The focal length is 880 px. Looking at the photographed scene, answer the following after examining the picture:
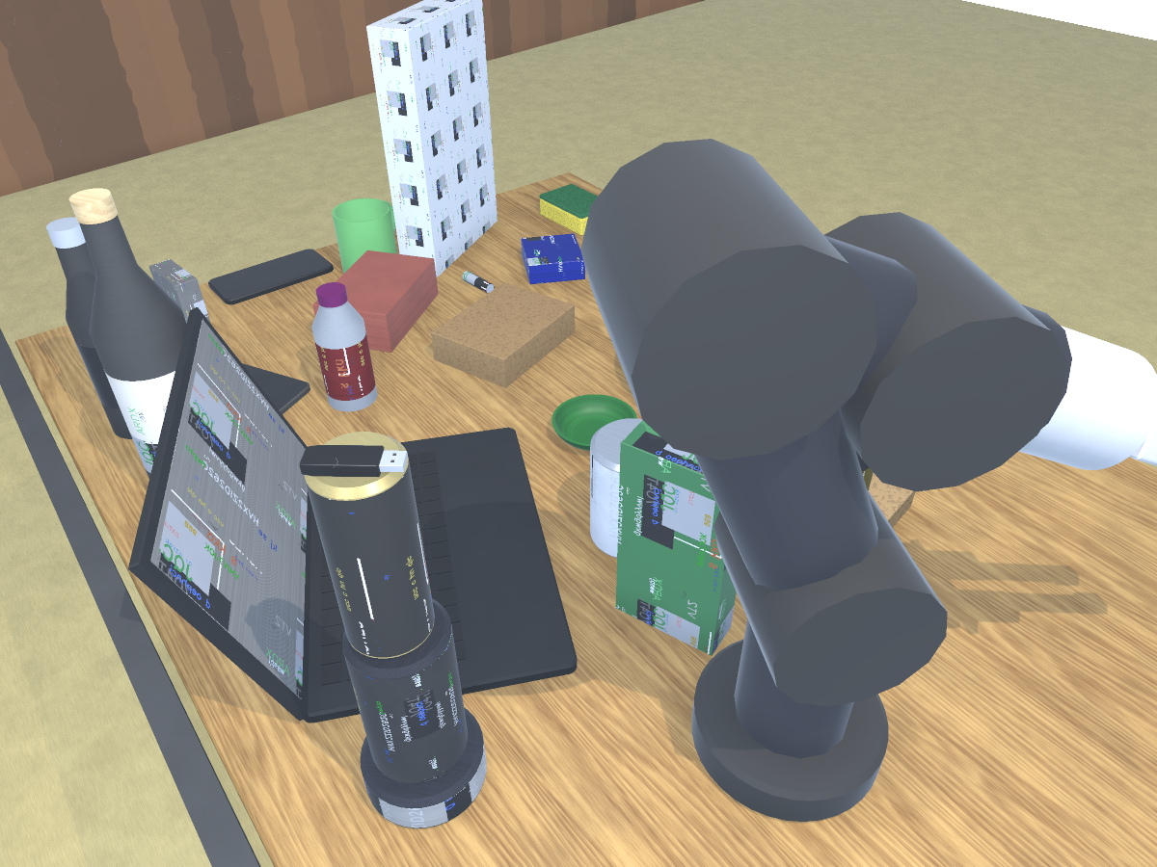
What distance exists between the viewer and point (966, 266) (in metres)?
0.440

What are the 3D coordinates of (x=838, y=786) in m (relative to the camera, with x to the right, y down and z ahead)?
(0.172, 0.234, 0.583)

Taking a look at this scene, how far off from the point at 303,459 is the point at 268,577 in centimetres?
28.4

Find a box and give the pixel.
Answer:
(670, 544)

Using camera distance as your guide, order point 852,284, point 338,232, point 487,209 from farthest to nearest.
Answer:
point 487,209 → point 338,232 → point 852,284

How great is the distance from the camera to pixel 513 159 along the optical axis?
3155 mm

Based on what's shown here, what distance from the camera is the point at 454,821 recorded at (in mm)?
603

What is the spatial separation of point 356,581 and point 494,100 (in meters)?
3.519

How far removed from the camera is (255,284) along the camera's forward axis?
1.179m

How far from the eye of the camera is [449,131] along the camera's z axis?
115.0cm

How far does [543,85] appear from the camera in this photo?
3820mm

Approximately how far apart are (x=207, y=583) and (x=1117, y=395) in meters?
0.566

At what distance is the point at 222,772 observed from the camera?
1295mm

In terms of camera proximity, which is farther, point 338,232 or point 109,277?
point 338,232

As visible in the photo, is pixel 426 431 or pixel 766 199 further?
pixel 426 431

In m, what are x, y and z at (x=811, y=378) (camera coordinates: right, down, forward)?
(0.098, -0.023, 0.371)

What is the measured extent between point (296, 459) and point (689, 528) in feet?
1.335

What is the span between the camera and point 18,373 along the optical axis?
83.2 centimetres
